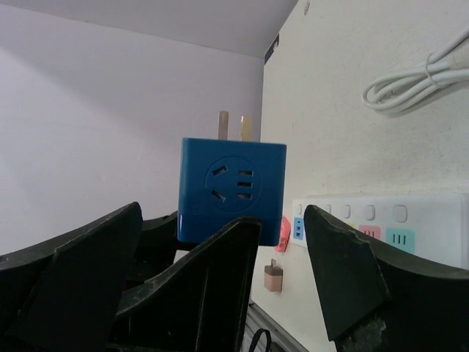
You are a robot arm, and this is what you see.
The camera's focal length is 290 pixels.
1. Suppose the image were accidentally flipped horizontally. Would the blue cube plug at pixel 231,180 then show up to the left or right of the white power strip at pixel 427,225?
right
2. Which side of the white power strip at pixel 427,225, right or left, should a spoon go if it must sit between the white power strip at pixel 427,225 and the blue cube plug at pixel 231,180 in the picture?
left
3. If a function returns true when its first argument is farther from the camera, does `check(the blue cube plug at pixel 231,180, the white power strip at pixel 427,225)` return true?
no
